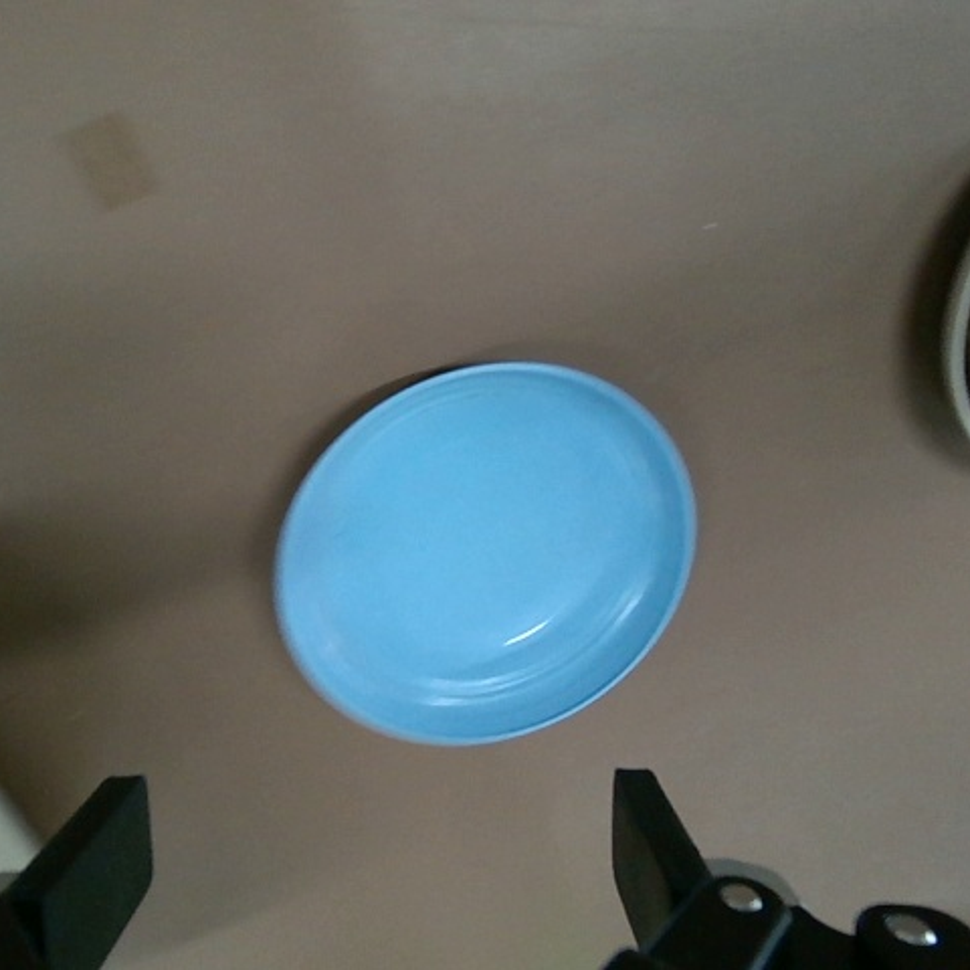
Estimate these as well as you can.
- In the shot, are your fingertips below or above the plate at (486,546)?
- In the shot, the fingertips are below the plate at (486,546).
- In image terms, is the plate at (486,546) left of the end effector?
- No.
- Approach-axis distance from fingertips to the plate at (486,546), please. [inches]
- The plate at (486,546): 8.5 in.
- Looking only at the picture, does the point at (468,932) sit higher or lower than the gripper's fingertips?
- In the picture, the point at (468,932) appears lower than the gripper's fingertips.
